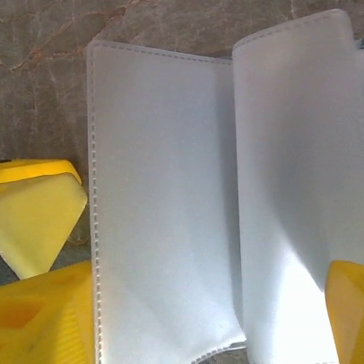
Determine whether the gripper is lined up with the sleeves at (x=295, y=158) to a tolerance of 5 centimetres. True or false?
true
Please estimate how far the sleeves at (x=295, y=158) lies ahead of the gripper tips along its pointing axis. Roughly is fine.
approximately 2 centimetres
